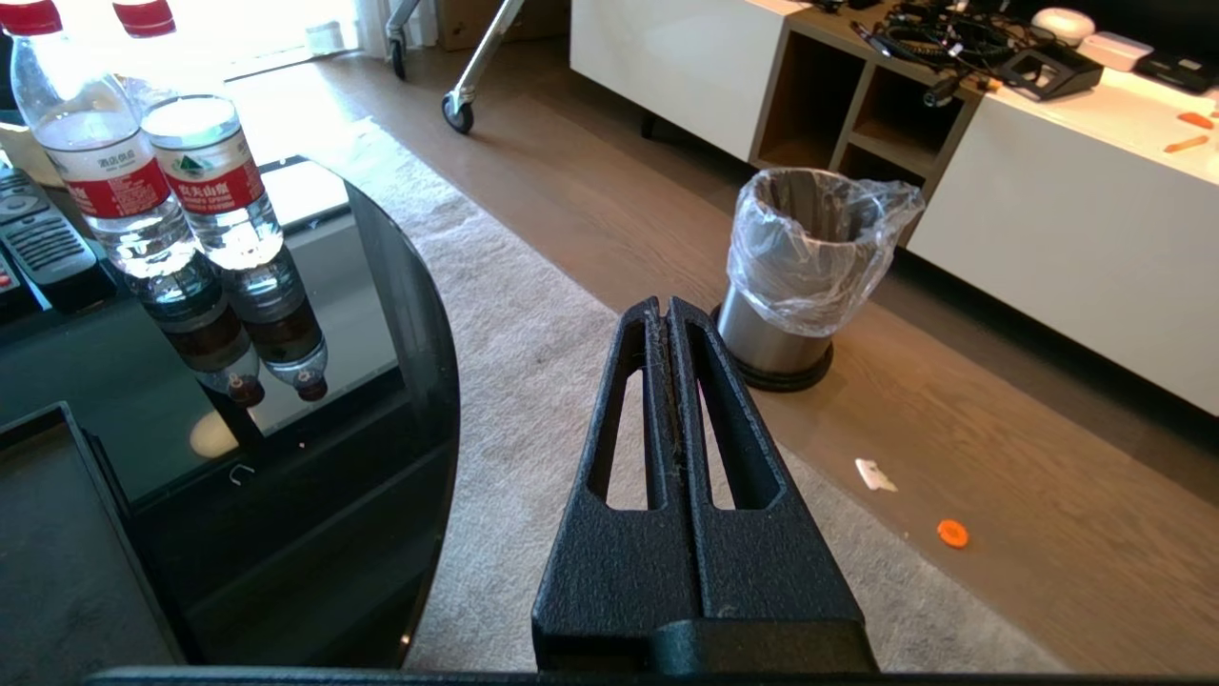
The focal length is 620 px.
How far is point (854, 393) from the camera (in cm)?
108.6
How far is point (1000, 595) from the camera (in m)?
0.85
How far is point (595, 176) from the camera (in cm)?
151.7
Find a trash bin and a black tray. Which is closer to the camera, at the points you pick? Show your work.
Trash bin: pixel (801, 266), depth ≈ 86.6 cm
Black tray: pixel (56, 552), depth ≈ 35.6 cm
Compare the depths: 35.6 < 86.6
Closer: black tray
